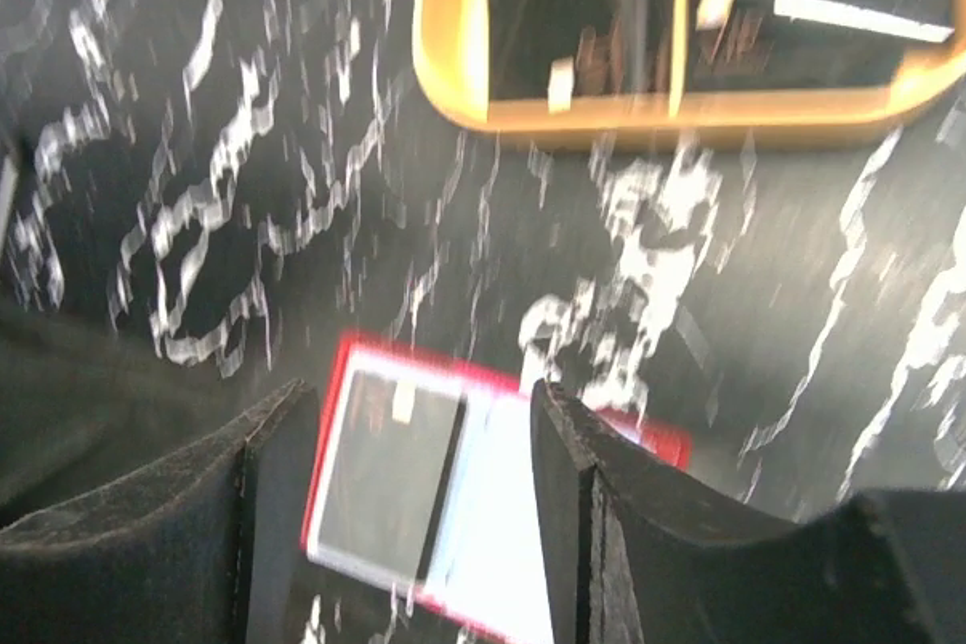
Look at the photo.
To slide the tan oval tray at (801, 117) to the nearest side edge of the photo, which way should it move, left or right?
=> Right.
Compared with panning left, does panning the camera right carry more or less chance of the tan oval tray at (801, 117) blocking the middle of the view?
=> More.
